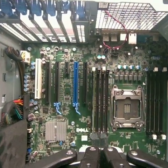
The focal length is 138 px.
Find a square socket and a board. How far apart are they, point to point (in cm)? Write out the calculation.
Square socket: at (127, 106), depth ≈ 31.0 cm
Board: at (66, 99), depth ≈ 30.9 cm
Gap in the image plane ≈ 13.8 cm
Depth gap = 31.0 - 30.9 = 0.1 cm
Straight-line distance = √(gap in the image plane² + depth gap²) = √(13.8² + 0.1²) = 13.8 cm
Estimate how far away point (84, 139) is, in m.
0.309
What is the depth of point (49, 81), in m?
0.303
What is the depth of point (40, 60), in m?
0.299
